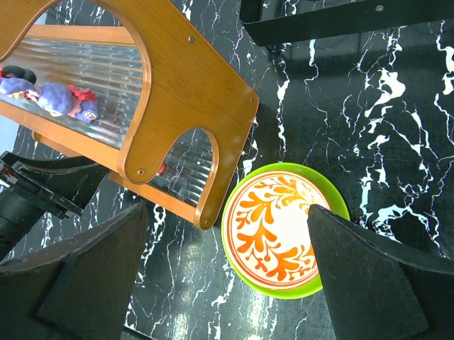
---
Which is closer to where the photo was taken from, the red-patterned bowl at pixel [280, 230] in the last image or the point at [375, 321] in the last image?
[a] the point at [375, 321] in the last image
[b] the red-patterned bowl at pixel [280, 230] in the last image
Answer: [a] the point at [375, 321] in the last image
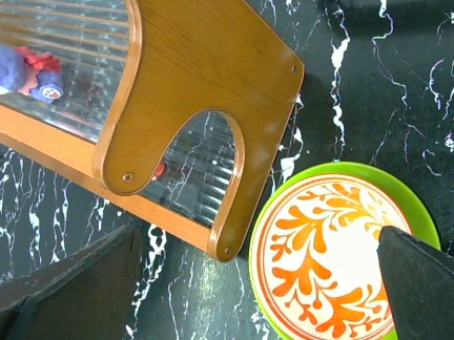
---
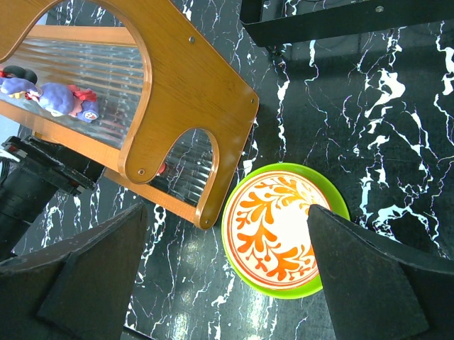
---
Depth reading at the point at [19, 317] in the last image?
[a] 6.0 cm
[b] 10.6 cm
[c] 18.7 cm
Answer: [a] 6.0 cm
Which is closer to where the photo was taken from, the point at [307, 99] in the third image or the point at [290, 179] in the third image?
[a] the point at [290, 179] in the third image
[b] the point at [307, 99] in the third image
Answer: [a] the point at [290, 179] in the third image
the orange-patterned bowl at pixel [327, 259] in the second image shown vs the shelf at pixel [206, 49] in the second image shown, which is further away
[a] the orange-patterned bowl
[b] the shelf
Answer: [a] the orange-patterned bowl
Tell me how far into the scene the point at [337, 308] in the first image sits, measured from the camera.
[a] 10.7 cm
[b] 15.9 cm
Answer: [a] 10.7 cm
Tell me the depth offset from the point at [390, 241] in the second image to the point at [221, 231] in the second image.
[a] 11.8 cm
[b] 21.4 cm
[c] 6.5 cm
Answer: [b] 21.4 cm
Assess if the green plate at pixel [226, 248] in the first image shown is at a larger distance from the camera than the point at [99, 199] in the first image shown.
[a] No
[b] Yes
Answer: [a] No
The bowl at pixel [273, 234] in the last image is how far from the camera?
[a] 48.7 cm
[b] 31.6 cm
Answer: [b] 31.6 cm
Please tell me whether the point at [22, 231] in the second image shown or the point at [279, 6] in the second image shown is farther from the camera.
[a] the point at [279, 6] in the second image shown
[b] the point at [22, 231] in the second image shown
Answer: [b] the point at [22, 231] in the second image shown
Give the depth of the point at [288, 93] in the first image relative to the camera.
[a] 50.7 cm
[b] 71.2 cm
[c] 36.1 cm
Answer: [c] 36.1 cm
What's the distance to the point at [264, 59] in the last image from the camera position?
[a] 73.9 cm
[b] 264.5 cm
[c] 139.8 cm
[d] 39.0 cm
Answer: [d] 39.0 cm
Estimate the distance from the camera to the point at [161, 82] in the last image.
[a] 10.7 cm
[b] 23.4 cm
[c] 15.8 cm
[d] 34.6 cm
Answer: [b] 23.4 cm
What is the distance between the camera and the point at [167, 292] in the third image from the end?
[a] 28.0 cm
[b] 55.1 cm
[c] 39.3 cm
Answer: [c] 39.3 cm
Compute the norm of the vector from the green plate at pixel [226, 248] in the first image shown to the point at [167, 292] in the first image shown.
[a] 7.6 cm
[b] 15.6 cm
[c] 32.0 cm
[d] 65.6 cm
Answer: [b] 15.6 cm
